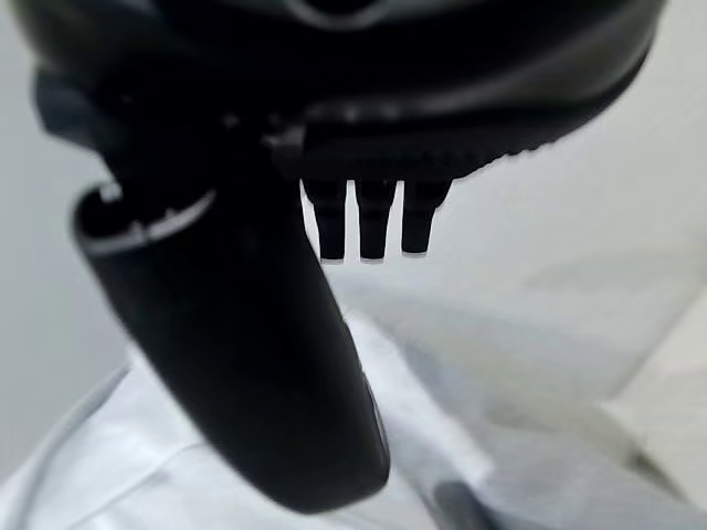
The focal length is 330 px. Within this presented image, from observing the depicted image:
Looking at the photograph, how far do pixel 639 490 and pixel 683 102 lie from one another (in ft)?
1.06

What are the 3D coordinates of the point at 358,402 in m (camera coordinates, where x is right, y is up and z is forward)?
(0.001, -0.024, 0.065)

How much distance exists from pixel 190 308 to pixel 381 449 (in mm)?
56

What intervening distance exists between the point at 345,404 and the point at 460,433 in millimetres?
116

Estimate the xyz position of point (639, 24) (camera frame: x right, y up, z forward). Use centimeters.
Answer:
(5.7, 5.0, 6.5)

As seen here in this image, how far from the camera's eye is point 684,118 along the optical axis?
287 millimetres

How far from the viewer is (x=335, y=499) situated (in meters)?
0.07

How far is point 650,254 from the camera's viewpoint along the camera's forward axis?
0.30 metres

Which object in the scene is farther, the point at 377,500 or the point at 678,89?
the point at 678,89

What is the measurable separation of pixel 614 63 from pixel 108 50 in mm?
77

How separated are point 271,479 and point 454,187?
11.89 inches

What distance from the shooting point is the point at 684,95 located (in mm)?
285

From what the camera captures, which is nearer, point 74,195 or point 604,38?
point 604,38

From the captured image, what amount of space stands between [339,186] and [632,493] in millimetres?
184

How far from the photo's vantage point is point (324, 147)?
0.05 m

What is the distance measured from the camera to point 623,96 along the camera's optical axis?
28.9 centimetres

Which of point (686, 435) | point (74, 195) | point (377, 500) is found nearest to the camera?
point (377, 500)

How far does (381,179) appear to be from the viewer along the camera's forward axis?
6.1 cm

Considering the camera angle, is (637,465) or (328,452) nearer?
(328,452)

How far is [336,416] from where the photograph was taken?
0.06 metres

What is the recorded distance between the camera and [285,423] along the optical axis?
0.181 ft

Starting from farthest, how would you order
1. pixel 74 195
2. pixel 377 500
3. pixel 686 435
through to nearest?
pixel 74 195 > pixel 686 435 > pixel 377 500

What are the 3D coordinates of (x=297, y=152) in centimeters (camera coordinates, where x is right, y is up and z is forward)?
(-0.8, 1.8, 5.0)
